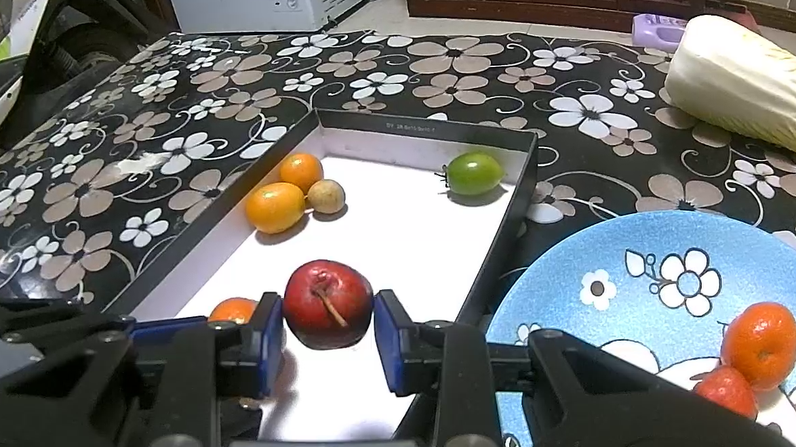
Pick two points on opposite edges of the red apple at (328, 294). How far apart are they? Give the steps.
Actual size: about 2.5 cm
Opposite edges: (328, 261), (328, 349)
Apparent size = 349 - 261 = 88 px
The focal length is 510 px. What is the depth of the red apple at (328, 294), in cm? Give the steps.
Depth = focal length * actual size / apparent size = 510 * 2.5 / 88 = 14.5 cm
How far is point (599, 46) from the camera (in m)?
0.471
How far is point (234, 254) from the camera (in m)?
0.334
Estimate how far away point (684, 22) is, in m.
1.294
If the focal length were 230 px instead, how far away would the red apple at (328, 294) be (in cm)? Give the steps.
Depth = focal length * actual size / apparent size = 230 * 2.5 / 88 = 6.5 cm
